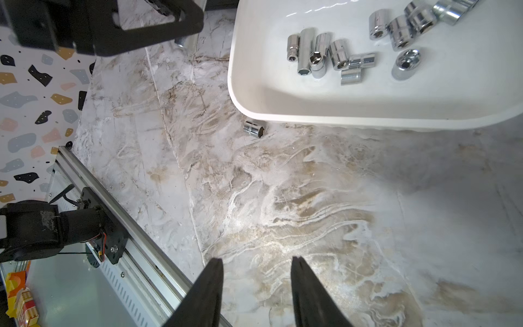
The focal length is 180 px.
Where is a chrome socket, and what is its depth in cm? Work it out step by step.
Pixel: (407, 61)
Edge pixels: (396, 59), (415, 69)
Span in the image = sqrt((415 - 396)^2 + (69 - 59)^2) = 21 px
Actual span: about 2.0 cm
Depth = focal length * actual span / span in the image = 180 * 2.0 / 21 = 17.1 cm
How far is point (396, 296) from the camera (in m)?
0.182
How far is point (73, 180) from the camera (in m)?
0.488
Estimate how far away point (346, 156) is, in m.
0.210
